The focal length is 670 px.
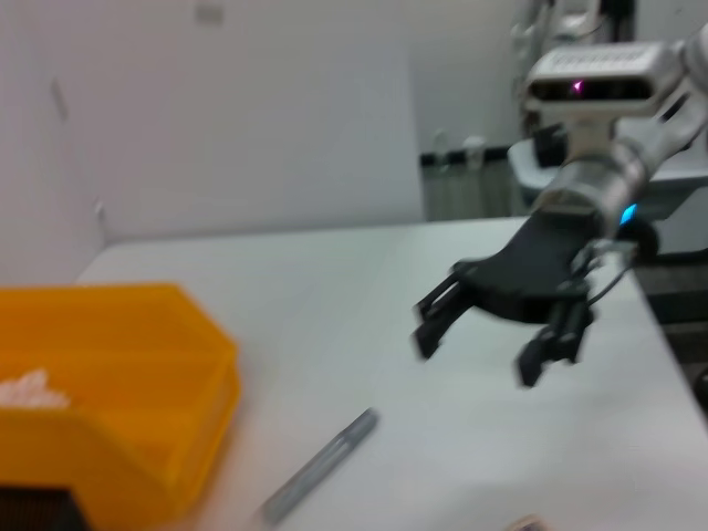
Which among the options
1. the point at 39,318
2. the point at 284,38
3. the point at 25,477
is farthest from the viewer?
the point at 284,38

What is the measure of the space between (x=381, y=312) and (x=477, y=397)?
5.81 inches

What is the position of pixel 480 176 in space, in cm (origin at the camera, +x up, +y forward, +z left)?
(34.4, 252.3, -50.1)

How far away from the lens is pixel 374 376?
550 mm

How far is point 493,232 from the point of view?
0.74 m

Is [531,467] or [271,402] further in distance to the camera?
[271,402]

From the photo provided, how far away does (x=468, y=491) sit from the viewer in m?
0.44

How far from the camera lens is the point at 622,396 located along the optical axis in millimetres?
496

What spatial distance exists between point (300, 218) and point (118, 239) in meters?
0.23

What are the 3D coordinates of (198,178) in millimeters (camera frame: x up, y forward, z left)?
(106, 798, 175)

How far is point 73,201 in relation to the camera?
0.78 m

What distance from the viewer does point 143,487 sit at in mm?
407

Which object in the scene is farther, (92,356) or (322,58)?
(322,58)

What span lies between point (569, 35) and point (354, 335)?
130.8 centimetres

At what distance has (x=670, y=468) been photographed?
0.43m

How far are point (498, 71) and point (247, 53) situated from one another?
1.85 metres

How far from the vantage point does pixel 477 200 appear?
2.36 meters

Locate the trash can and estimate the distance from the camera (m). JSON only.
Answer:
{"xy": [121, 387], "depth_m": 0.532}
